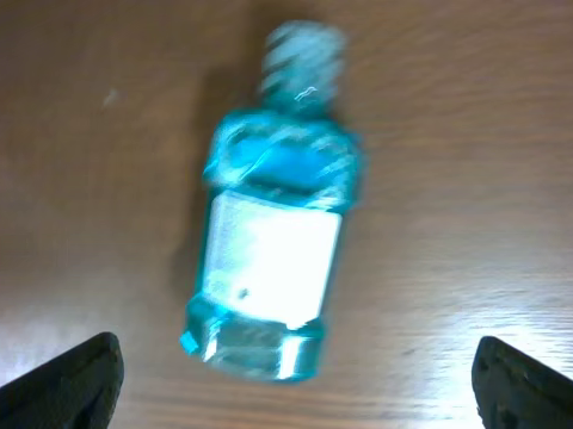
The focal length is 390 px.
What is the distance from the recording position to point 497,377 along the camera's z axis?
8.3 centimetres

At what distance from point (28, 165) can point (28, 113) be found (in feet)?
0.100

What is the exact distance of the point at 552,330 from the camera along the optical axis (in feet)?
0.699

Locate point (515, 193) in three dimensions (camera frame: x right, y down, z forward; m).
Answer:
(0.121, -0.011, 0.200)

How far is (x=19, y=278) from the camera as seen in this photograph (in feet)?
0.837

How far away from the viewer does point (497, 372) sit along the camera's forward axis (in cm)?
8.3

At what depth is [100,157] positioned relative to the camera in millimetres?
229

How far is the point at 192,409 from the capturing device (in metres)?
0.259

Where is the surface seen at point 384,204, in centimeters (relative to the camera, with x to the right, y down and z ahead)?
(5.4, -0.6, 21.1)

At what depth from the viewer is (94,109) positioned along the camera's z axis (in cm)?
22.3

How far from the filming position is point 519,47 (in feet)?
0.609

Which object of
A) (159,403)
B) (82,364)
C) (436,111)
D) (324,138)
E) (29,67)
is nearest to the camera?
(82,364)

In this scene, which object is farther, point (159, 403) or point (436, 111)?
point (159, 403)

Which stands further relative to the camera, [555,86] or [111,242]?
[111,242]

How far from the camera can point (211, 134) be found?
0.216m

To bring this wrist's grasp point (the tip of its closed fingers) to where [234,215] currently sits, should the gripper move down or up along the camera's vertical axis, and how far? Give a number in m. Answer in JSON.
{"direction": "up", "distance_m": 0.034}

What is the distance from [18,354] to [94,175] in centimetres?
14.3

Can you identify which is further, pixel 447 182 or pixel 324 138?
pixel 447 182

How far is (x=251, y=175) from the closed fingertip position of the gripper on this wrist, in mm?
103

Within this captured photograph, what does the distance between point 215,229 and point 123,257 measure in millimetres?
83

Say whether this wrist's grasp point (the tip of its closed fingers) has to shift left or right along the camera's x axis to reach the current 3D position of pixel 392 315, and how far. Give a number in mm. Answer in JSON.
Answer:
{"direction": "right", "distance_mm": 60}

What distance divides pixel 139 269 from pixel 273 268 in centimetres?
10.1

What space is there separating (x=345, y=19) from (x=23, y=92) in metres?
0.188

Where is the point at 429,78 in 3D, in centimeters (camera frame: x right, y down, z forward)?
(7.3, -7.0, 19.5)

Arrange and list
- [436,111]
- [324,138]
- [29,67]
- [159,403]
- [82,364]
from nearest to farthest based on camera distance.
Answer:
[82,364], [324,138], [436,111], [29,67], [159,403]

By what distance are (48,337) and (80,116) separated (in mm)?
150

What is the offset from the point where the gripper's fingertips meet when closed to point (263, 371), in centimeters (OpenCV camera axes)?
(-1.4, 4.6, 10.4)
